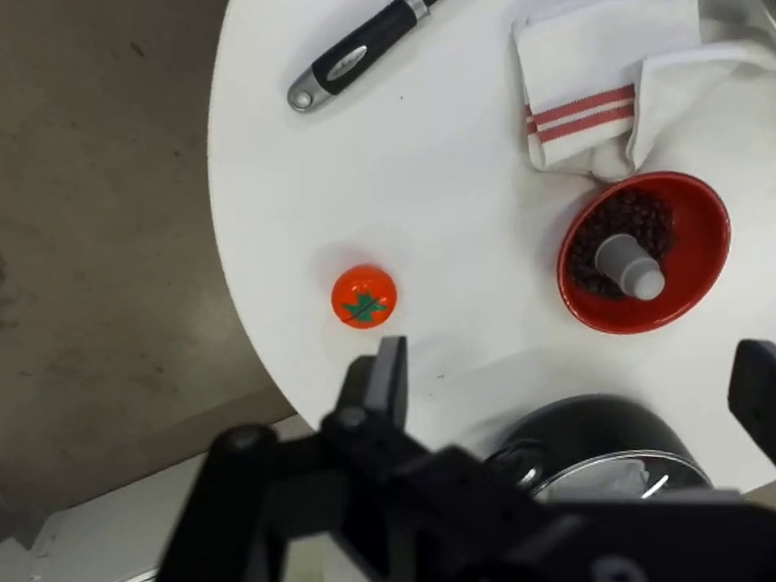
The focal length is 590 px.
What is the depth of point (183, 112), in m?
1.19
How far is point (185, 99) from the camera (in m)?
1.18
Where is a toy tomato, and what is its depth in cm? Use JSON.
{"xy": [364, 297], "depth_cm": 53.0}
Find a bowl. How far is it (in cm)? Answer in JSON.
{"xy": [698, 242], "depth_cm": 57.3}
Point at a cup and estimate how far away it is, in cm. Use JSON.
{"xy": [626, 265], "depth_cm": 53.9}
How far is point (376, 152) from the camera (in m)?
0.51
